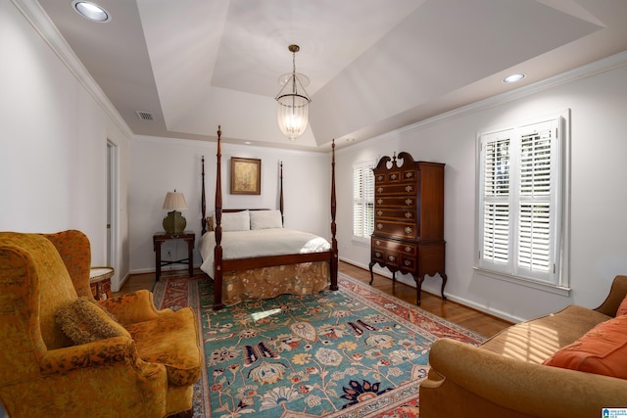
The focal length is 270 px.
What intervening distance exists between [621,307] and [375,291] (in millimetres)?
2538

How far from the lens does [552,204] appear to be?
255 cm

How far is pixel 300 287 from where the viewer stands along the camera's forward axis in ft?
12.1

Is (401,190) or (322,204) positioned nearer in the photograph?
(401,190)

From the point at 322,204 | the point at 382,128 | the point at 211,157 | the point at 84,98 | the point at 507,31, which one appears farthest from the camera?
the point at 322,204

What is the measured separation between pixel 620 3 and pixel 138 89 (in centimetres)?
390

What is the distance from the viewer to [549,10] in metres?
1.93

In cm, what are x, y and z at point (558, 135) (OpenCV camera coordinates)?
(227, -68, 250)

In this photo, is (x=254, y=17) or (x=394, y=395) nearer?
(x=394, y=395)

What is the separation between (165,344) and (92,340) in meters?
0.37

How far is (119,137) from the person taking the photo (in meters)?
3.88

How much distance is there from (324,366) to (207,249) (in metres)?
2.48

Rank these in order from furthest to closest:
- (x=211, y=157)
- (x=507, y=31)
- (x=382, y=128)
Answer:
1. (x=211, y=157)
2. (x=382, y=128)
3. (x=507, y=31)

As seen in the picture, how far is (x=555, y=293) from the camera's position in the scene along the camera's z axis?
255cm

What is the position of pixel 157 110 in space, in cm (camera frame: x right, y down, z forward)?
(-200, -126, 345)

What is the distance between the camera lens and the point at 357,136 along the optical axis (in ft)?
15.7

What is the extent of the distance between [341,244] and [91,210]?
172 inches

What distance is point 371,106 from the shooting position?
383cm

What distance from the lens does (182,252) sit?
195 inches

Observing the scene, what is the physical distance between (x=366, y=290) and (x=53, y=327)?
134 inches

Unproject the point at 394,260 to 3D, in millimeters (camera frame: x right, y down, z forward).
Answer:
(1109, 712, 3707)

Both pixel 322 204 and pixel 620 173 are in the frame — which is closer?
pixel 620 173

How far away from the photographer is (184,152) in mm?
5047
